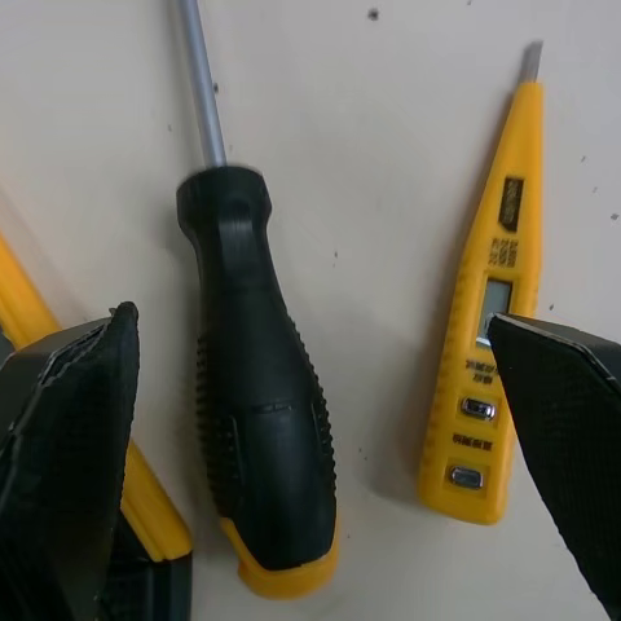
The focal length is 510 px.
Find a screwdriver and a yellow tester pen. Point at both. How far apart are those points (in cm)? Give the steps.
Screwdriver: pixel (261, 406), depth ~ 10.2 cm
Yellow tester pen: pixel (468, 439), depth ~ 11.5 cm
Offset in the image plane ~ 4.7 cm
Depth offset = 11.5 - 10.2 = 1.3 cm
Distance = sqrt(offset in the image plane**2 + depth offset**2) = sqrt(4.7**2 + 1.3**2) = 4.9 cm
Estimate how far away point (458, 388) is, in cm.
11.7
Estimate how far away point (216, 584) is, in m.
0.11
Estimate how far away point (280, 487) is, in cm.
10.0
